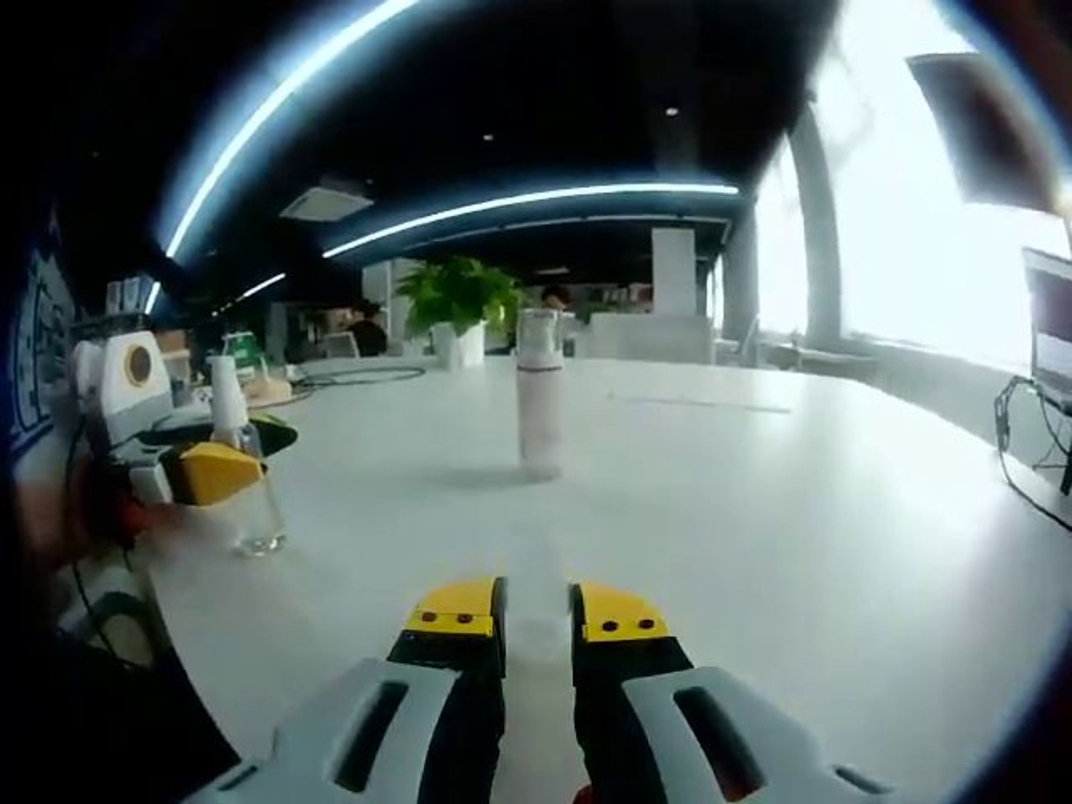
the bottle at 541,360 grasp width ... 3.0 centimeters.
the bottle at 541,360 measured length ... 12.2 centimeters.
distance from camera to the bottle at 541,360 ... 23.9 centimeters.
